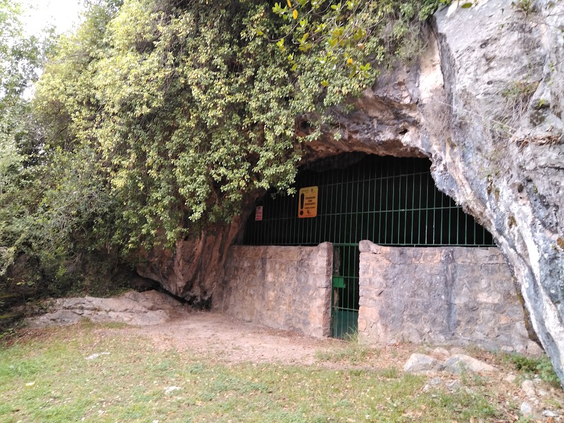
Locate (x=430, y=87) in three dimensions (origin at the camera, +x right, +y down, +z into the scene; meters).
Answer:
(1.98, -1.65, 5.36)

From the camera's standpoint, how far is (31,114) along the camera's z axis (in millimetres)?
9227

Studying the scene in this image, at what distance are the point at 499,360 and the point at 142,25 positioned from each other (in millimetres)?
7685

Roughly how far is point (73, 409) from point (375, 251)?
4.77 meters

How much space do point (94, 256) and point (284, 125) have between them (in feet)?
19.0

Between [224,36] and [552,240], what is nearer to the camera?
[552,240]

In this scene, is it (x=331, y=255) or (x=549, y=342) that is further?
(x=331, y=255)

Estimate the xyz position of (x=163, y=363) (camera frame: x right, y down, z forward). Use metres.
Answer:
(-1.62, 2.08, 5.50)

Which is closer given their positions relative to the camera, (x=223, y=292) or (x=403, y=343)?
(x=403, y=343)

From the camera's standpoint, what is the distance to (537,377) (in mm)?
4430

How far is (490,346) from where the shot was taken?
18.3 feet

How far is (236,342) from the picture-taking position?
712 cm

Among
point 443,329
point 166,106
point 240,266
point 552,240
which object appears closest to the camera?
point 552,240

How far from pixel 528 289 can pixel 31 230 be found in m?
8.03

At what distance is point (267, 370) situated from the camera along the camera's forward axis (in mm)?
5277

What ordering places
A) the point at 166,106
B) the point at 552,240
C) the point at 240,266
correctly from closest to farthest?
the point at 552,240, the point at 166,106, the point at 240,266

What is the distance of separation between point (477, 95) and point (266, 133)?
3.30 metres

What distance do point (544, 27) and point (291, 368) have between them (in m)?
4.66

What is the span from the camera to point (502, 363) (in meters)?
5.02

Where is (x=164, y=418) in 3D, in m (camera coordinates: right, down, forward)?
(-1.10, 1.93, 3.76)

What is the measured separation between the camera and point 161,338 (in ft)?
23.9

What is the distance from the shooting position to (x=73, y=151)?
29.1 feet

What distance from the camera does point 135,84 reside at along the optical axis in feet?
22.5
